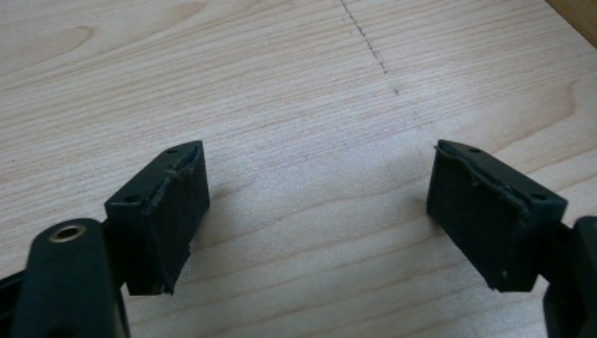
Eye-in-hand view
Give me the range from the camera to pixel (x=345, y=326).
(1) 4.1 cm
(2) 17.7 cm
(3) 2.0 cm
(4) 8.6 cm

4

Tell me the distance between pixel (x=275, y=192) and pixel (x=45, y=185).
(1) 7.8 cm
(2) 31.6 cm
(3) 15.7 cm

1

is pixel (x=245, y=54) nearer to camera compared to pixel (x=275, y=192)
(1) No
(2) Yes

1

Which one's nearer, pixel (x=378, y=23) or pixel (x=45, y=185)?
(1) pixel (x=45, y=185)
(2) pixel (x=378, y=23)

1

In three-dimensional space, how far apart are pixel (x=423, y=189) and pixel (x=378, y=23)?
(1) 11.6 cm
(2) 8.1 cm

2

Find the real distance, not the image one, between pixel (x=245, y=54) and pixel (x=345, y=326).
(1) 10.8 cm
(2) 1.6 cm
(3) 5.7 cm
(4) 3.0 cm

1

